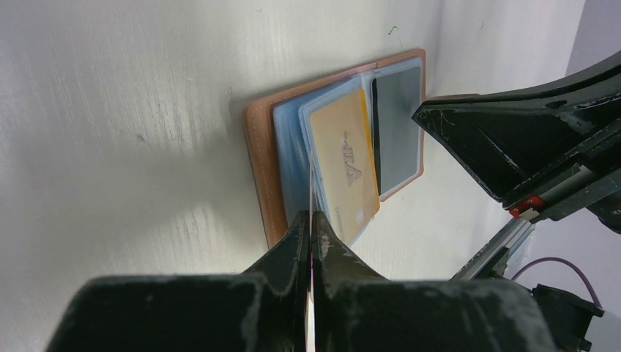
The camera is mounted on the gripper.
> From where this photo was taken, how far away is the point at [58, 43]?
The point at [58, 43] sits 10.1 centimetres from the camera.
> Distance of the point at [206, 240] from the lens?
The point at [206, 240] has a depth from the camera of 15.6 centimetres.
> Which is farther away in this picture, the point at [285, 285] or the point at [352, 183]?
Of the point at [285, 285] and the point at [352, 183], the more distant from the viewpoint is the point at [352, 183].
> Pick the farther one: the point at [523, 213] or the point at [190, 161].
Between the point at [523, 213] and the point at [190, 161], the one lying at greater depth is the point at [523, 213].
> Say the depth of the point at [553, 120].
The point at [553, 120] sits 17.9 centimetres from the camera.
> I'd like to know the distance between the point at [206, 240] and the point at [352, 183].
From the point at [206, 240] to the point at [352, 183] it is 8.8 centimetres.
